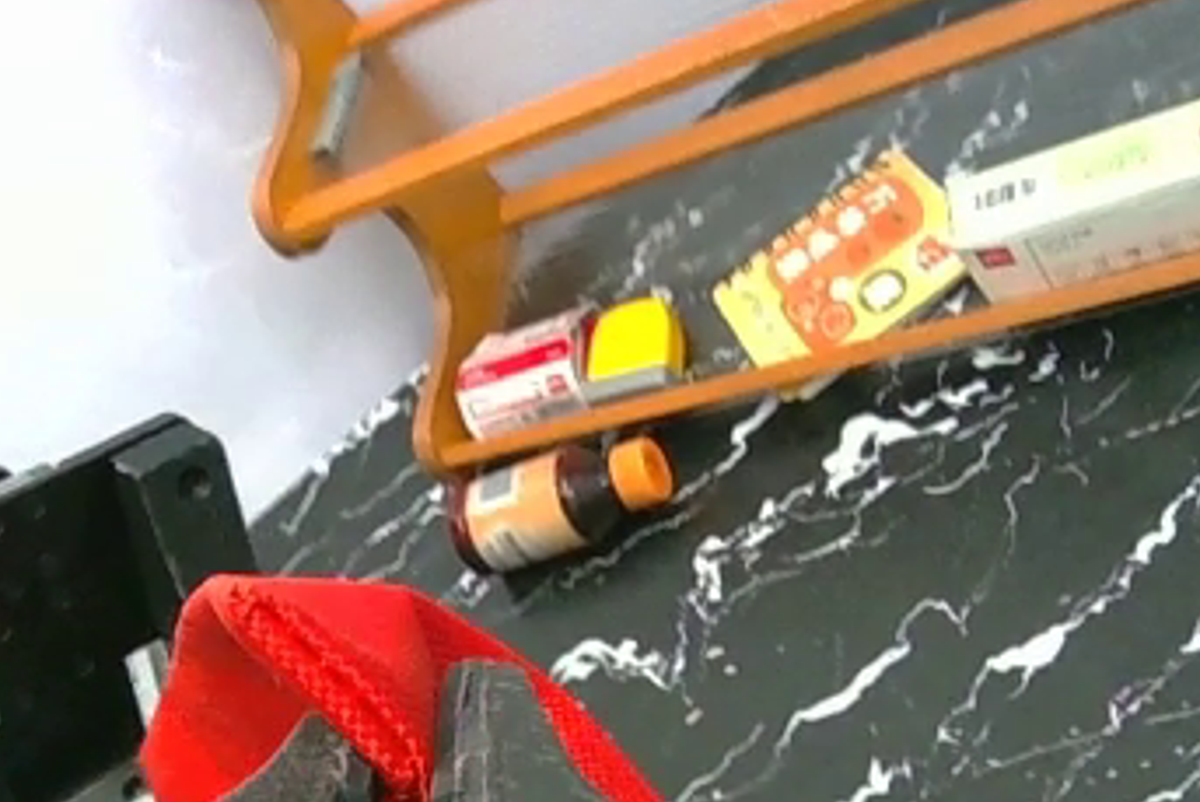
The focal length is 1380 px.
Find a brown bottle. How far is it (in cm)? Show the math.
Pixel: (533, 513)
Edges: (452, 538), (667, 466)
Span in pixels = sqrt((667 - 452)**2 + (538 - 466)**2) = 227 px
Physical span ~ 10.3 cm
Depth = focal length * physical span / span in pixels = 1380 * 10.3 / 227 = 62.6 cm
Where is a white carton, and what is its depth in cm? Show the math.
Pixel: (1184, 180)
Edges: (1098, 134), (1139, 264)
Span in pixels = sqrt((1139 - 1098)**2 + (264 - 134)**2) = 136 px
Physical span ~ 5.0 cm
Depth = focal length * physical span / span in pixels = 1380 * 5.0 / 136 = 50.7 cm
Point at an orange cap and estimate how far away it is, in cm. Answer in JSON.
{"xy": [641, 471], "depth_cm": 59.7}
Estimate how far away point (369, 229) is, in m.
0.766
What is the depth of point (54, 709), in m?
0.301
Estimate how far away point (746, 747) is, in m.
0.529
